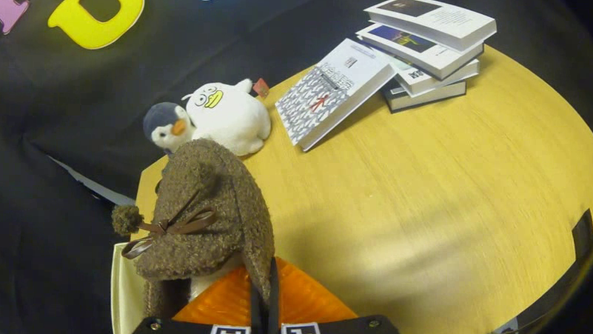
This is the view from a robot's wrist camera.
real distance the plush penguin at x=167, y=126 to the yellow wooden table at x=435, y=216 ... 503 mm
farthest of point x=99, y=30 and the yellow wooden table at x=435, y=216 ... point x=99, y=30
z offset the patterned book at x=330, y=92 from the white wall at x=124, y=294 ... 197 mm
